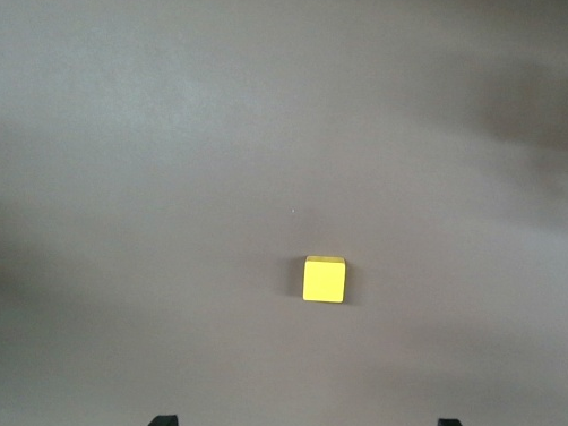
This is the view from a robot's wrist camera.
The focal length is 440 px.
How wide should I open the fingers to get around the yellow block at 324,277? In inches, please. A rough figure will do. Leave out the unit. 2
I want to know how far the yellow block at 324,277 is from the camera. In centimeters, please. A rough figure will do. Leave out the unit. 54
